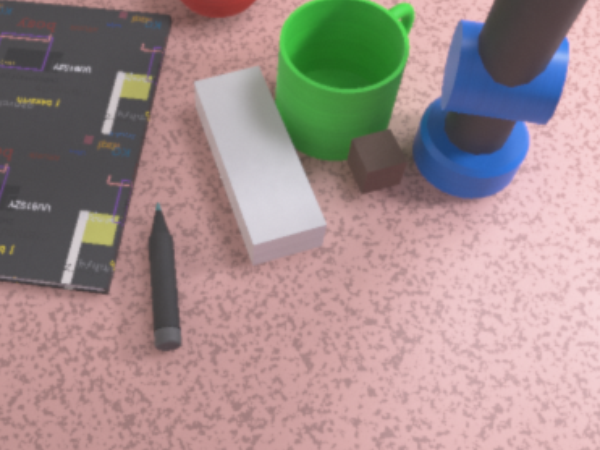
**What distance separates the marker at pixel (164, 285) from the camera in m? Number only.**
0.490

**What distance separates the mug at pixel (340, 60) from the camera in m? Number only.**
0.594

**What distance separates the book at pixel (28, 148) from the camera in m? Number only.**
0.541

**What distance separates the block at pixel (376, 161) from the camera in m? Number only.**
0.533

